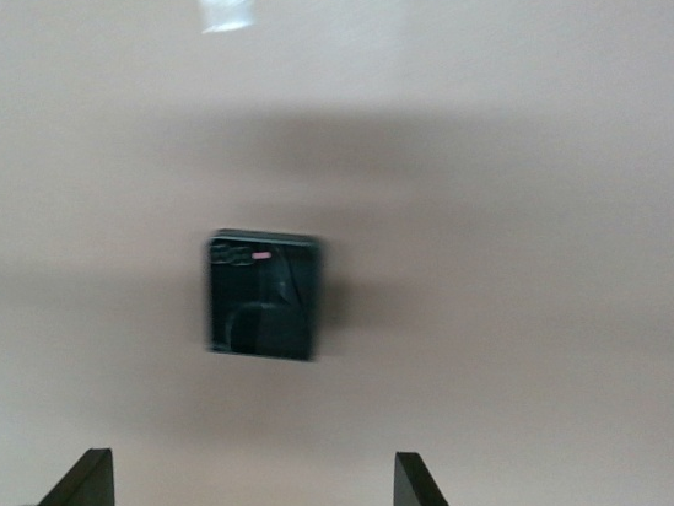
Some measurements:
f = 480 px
Does a 0.03 m opening suffice to grasp the small square black phone located at <263, 295> across its width? Return a boolean. Answer: False
From the camera, how far is the small square black phone located at <263, 295>? Answer: Approx. 0.297 m.
